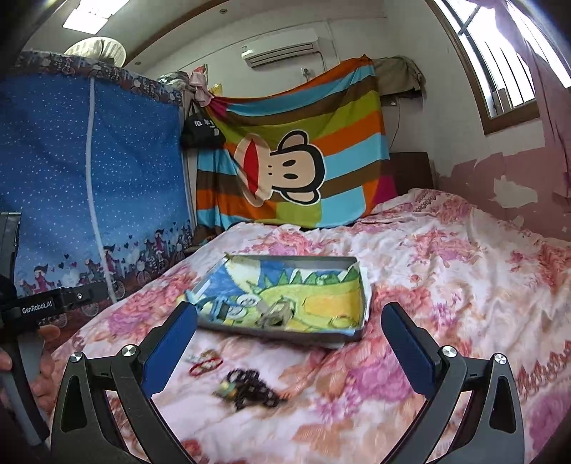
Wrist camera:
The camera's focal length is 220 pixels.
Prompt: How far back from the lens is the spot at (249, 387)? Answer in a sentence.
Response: The range from the camera to the spot at (249, 387) is 23.0 centimetres.

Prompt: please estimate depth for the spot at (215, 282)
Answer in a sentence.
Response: Seen from the camera, the spot at (215, 282) lies at a depth of 50.6 centimetres.

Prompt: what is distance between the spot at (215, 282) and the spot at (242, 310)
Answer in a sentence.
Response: The vector from the spot at (215, 282) to the spot at (242, 310) has a length of 12.7 centimetres.

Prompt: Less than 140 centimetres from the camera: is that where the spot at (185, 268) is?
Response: yep

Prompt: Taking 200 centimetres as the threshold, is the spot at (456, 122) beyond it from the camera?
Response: nope

